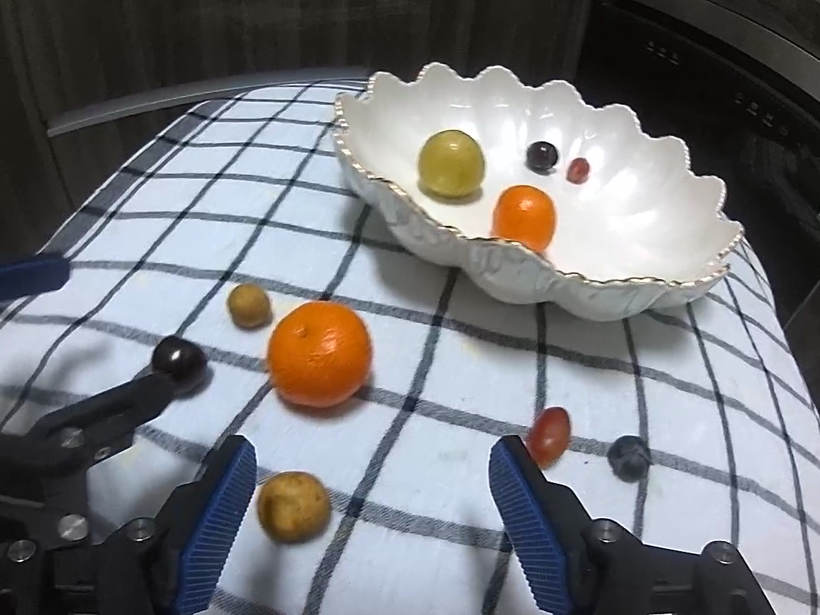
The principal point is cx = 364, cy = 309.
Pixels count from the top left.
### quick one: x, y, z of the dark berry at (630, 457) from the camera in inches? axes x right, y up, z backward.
[4.6, -2.4, -6.7]

